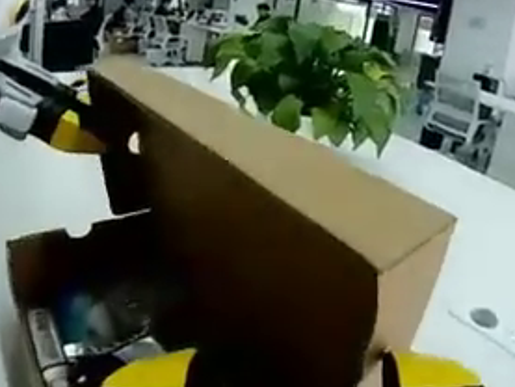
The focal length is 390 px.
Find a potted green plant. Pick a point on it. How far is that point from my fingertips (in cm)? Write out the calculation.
Where the fingertips would meet: pixel (321, 343), depth ≈ 12.8 cm
Potted green plant: pixel (302, 69), depth ≈ 62.5 cm
Forward = object depth - fingertip depth = 62.5 - 12.8 = 49.7 cm
Right of the fingertips ≈ 1.0 cm
Down from the fingertips ≈ -24.2 cm
Straight-line distance = sqrt(forward^2 + right^2 + down^2) = sqrt(49.7^2 + 1.0^2 + (-24.2)^2) = 55.3 cm
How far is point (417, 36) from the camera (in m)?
5.72
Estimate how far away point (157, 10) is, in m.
6.02
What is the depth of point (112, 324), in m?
0.29
